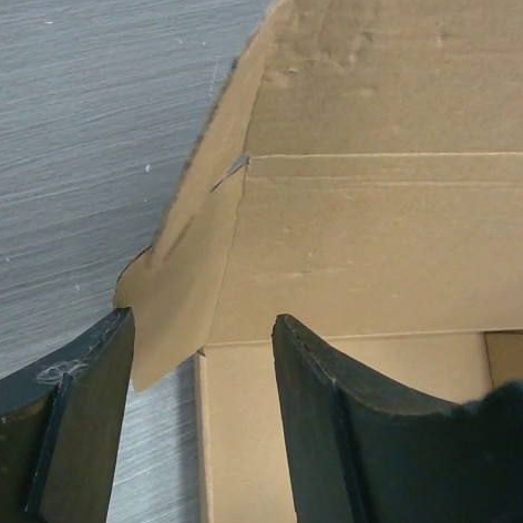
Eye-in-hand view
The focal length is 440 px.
> Before grasping the plain brown cardboard paper box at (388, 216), should you move the gripper right? Answer yes or no.
yes
> How much more forward travel do the fingers need to be level with the plain brown cardboard paper box in cm?
4.6 centimetres
